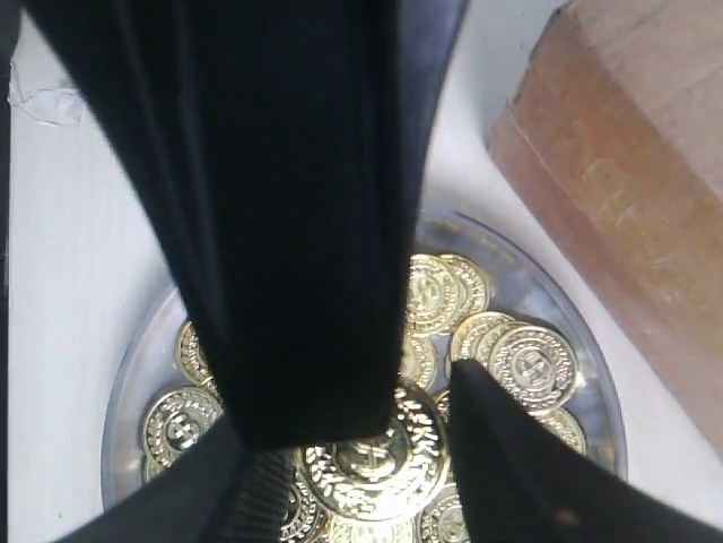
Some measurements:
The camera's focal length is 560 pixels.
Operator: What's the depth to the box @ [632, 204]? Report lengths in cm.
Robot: Looks like 18 centimeters.
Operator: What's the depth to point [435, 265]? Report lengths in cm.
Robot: Looks like 24 centimeters.
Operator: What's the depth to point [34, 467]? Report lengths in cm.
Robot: Looks like 24 centimeters.
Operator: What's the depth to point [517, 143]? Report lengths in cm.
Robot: Looks like 22 centimeters.
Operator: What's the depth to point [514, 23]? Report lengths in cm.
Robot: Looks like 27 centimeters.
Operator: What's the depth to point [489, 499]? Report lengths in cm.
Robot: Looks like 9 centimeters.
